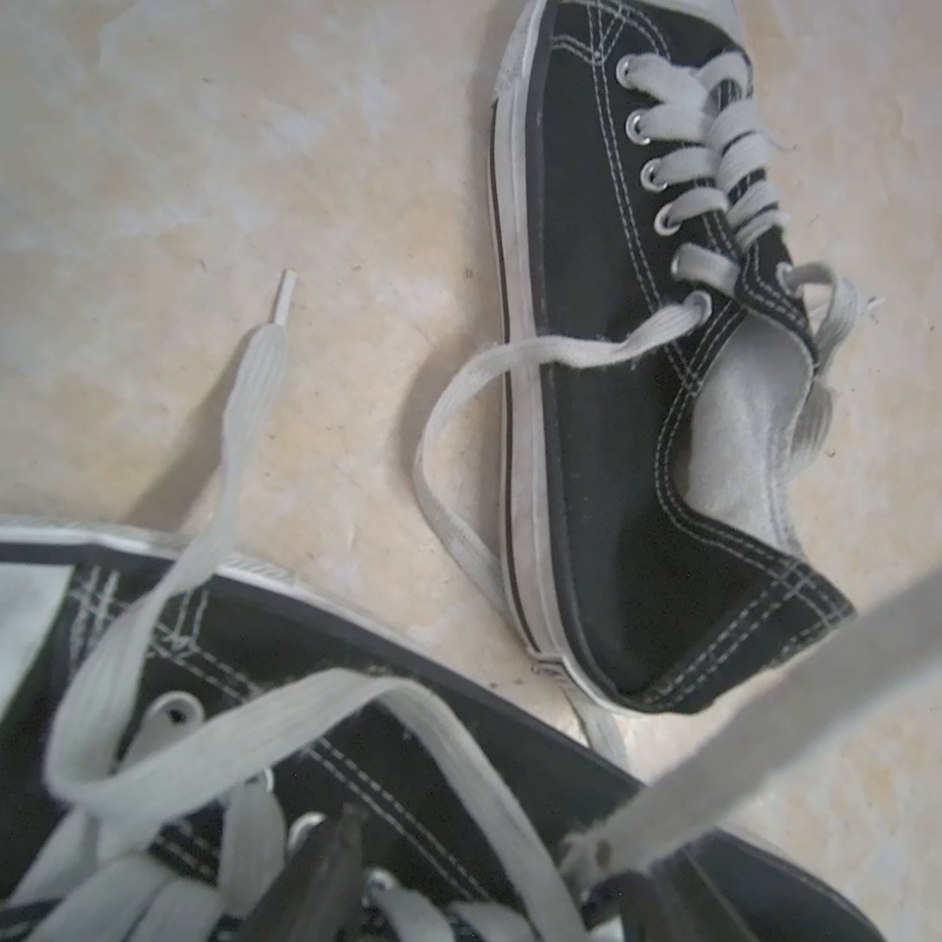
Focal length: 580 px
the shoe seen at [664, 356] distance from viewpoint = 162 mm
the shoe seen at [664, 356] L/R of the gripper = right
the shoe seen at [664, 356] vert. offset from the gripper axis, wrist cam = up by 50 mm
